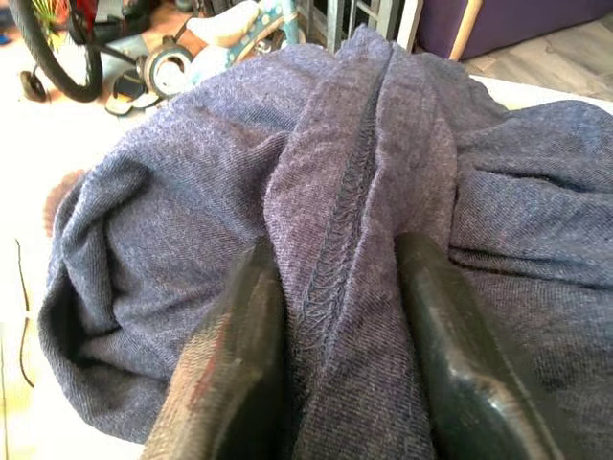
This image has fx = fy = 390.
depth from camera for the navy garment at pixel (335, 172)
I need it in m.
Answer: Somewhere near 0.088 m.
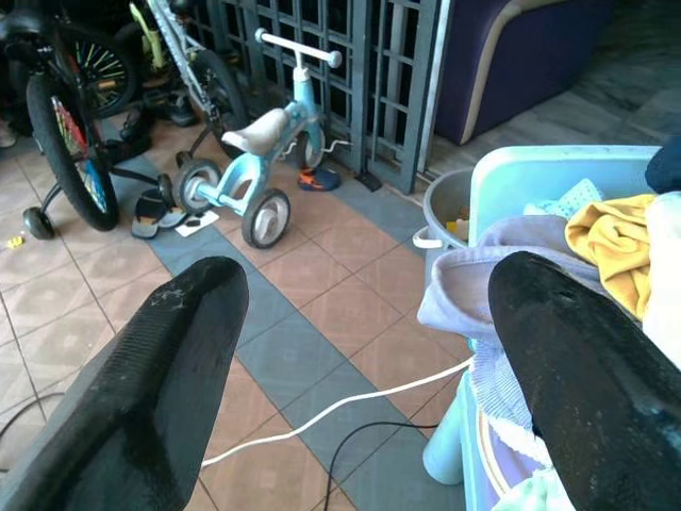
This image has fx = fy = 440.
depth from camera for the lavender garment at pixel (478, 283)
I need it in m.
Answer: Somewhere near 0.272 m.
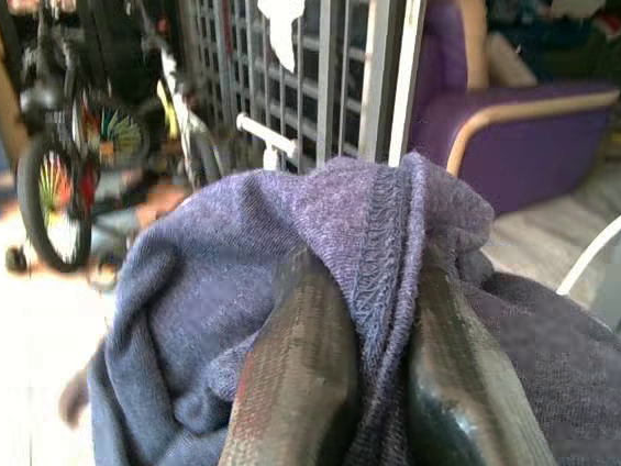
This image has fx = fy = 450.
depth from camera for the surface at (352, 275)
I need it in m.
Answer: Somewhere near 0.069 m.
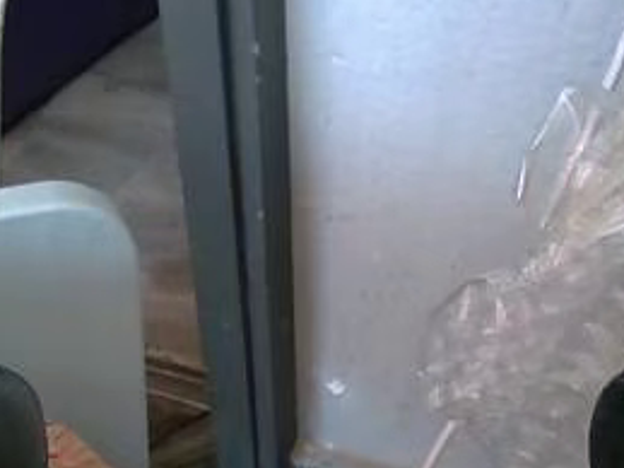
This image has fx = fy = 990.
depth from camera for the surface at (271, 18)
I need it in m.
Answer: Somewhere near 0.726 m.
